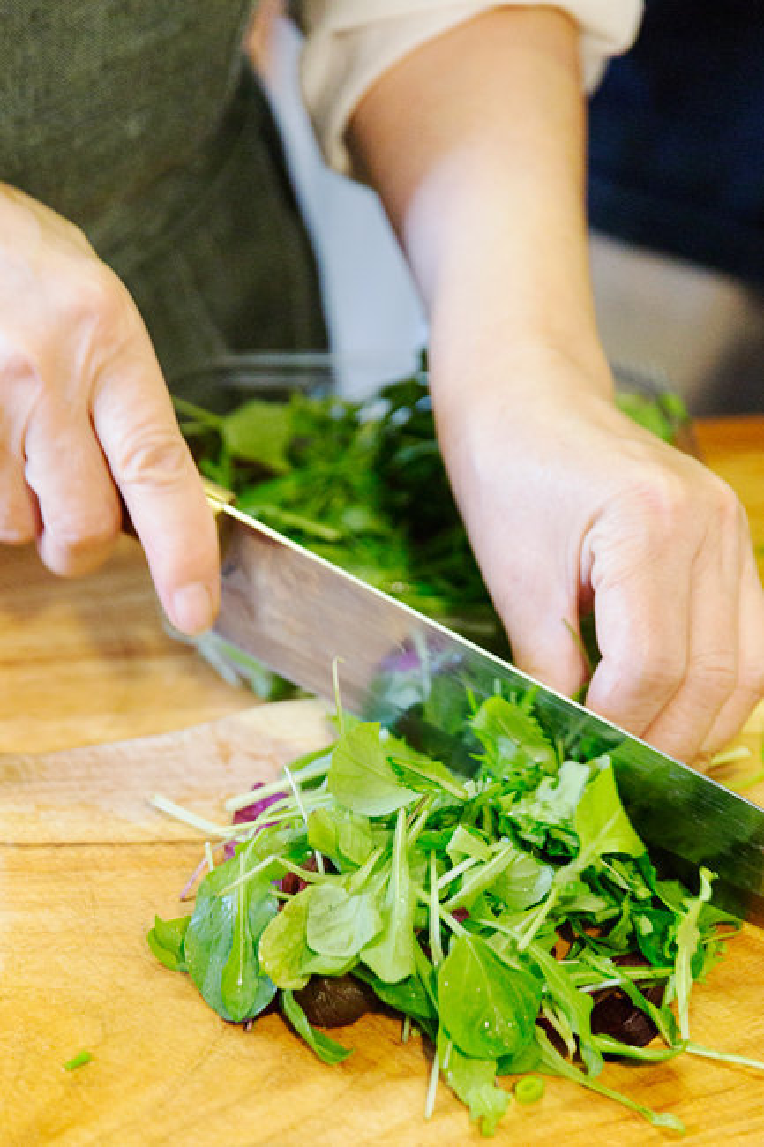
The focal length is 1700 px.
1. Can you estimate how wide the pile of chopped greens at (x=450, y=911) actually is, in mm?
about 175 millimeters
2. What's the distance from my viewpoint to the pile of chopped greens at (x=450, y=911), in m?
about 0.511 meters
